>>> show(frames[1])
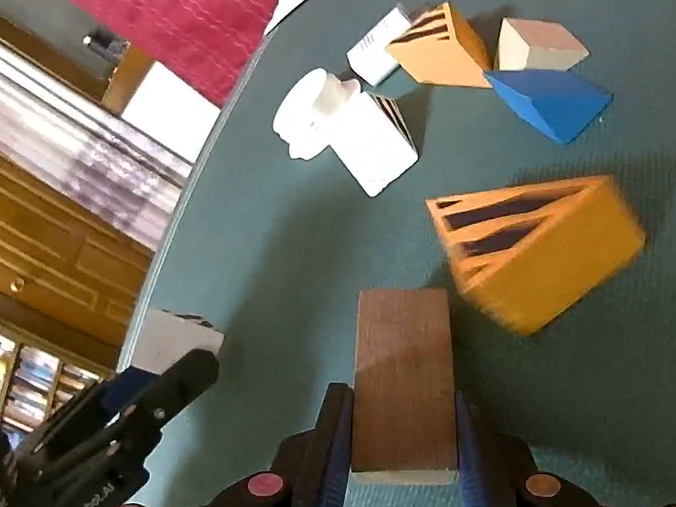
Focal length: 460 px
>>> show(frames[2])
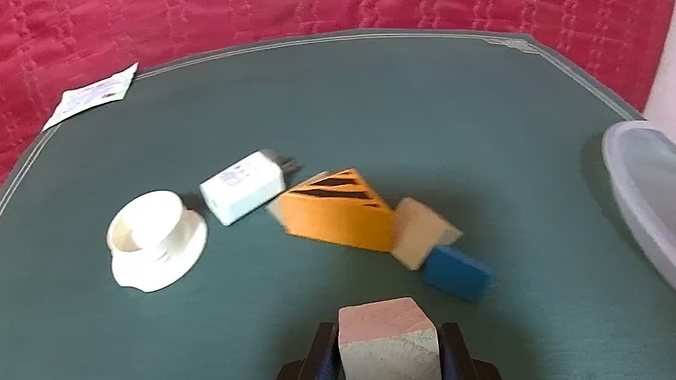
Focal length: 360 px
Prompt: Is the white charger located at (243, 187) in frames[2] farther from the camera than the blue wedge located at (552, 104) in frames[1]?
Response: Yes.

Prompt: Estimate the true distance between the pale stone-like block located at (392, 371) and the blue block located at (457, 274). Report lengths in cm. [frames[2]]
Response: Around 6.9 cm.

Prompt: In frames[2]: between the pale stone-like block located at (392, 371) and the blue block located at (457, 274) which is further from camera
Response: The blue block.

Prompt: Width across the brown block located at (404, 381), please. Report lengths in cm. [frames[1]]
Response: Around 2.7 cm.

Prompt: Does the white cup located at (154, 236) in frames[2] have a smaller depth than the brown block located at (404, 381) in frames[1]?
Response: No.

